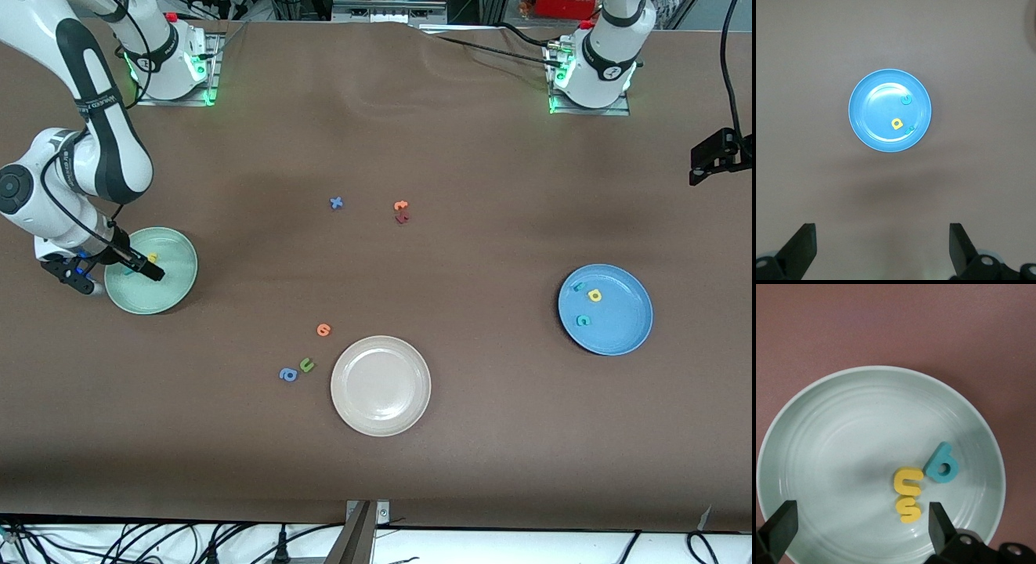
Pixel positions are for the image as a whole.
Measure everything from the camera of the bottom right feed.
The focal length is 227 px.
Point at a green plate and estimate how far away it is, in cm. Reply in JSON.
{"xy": [837, 453], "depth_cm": 19.9}
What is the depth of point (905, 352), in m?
0.183
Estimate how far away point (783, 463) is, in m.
0.195
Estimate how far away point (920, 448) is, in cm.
19.4
